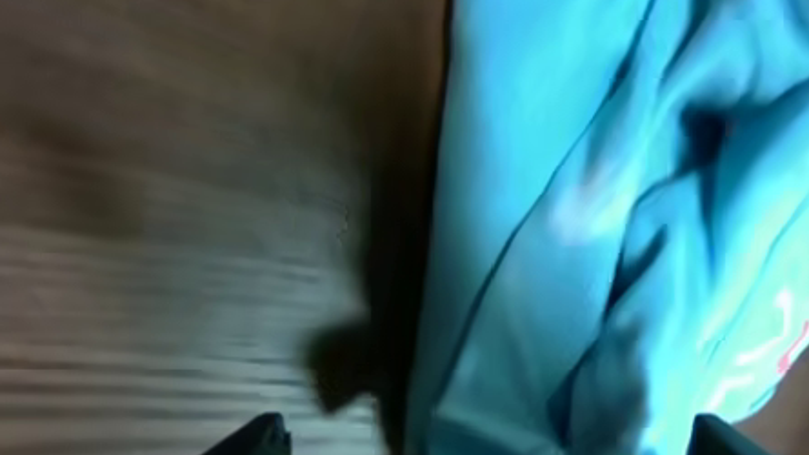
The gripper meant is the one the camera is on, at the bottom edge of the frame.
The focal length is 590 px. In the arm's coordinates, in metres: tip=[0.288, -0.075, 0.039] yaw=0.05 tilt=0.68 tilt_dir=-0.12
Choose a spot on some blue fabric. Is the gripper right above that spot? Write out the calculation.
Blue fabric: pixel (631, 266)
Spot straight below the gripper: (331, 276)
Error right in the image ≈ 0.060 m
Error up in the image ≈ -0.003 m
Image right, in the arm's axes = (cos(yaw), sin(yaw)) = (cos(0.05), sin(0.05)) = (0.999, 0.050)
Image up, in the arm's axes = (-sin(yaw), cos(yaw)) = (-0.050, 0.999)
Move = error right × image right + error up × image up = 0.060 × (0.999, 0.050) + (-0.003) × (-0.050, 0.999) = (0.060, 0.000) m
Goal = tip + move = (0.288, -0.075) + (0.060, 0.000) = (0.348, -0.075) m
Length of the move = √(0.060² + 0.000²) = 0.060 m
Lined up (within 0.02 m)? 0.060 ≥ 0.02, so no
